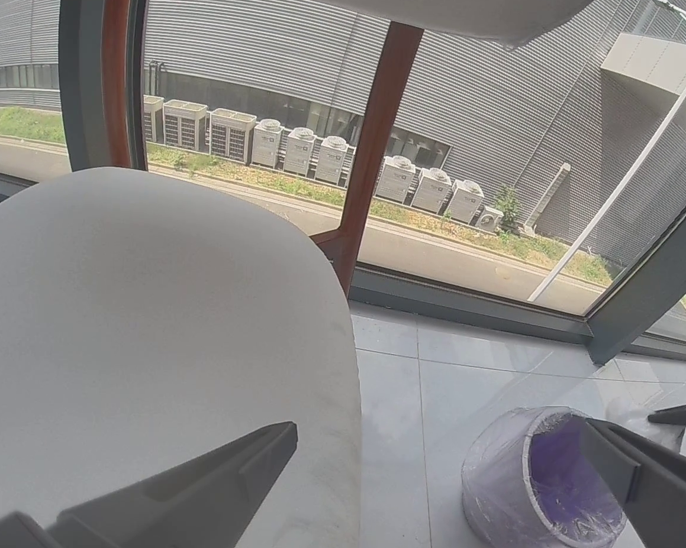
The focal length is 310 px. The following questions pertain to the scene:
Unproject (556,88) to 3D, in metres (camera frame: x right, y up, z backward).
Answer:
(0.381, 0.366, -0.433)

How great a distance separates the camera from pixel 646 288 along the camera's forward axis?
0.579 meters

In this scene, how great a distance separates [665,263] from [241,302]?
96.9 centimetres

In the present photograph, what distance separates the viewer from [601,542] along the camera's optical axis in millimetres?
224

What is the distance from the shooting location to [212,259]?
0.667 feet

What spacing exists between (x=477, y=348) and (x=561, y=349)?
327mm

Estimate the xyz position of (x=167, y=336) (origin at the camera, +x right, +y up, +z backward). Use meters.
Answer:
(-0.095, -0.032, -0.159)

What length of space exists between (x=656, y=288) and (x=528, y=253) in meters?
0.395

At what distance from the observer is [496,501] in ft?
1.082

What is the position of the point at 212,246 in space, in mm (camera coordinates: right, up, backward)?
(-90, 19, -211)

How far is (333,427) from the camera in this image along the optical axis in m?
0.146

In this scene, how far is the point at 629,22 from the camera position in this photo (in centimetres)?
29.9

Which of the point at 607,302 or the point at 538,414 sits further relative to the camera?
the point at 607,302

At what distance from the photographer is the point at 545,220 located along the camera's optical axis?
24.70 inches

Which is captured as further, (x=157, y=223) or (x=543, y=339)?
(x=543, y=339)

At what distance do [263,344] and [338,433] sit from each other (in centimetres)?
6.1

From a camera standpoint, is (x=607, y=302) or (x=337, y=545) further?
(x=607, y=302)

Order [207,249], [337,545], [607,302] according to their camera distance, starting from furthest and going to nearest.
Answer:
1. [607,302]
2. [207,249]
3. [337,545]

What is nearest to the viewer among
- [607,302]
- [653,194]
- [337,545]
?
[337,545]

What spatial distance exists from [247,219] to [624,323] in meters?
0.985

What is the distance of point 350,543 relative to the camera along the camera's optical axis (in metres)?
0.112

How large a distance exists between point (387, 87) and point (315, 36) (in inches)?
14.79

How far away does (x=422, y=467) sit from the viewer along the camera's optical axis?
1.652ft
